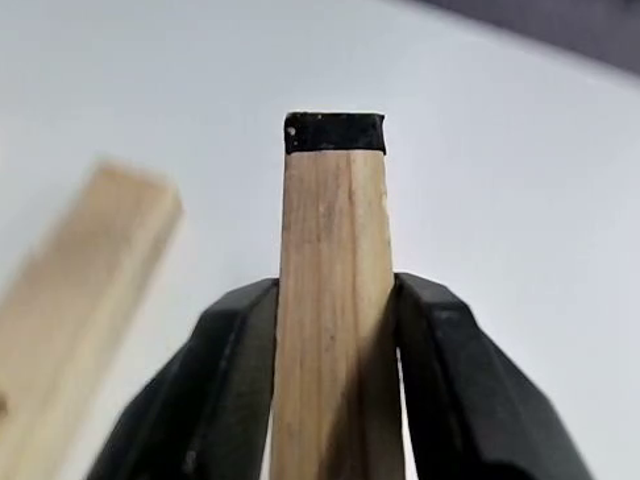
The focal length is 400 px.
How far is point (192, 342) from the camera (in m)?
0.07
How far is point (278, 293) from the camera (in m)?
0.09
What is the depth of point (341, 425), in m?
0.08
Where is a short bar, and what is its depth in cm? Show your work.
Position in the image: (333, 223)
Opposite edges: (277, 319), (390, 319)
Span in the image = 390 − 277 = 113 px
Physical span ≈ 2.6 cm
Depth = focal length × physical span / span in the image = 400 × 2.6 / 113 = 9.2 cm
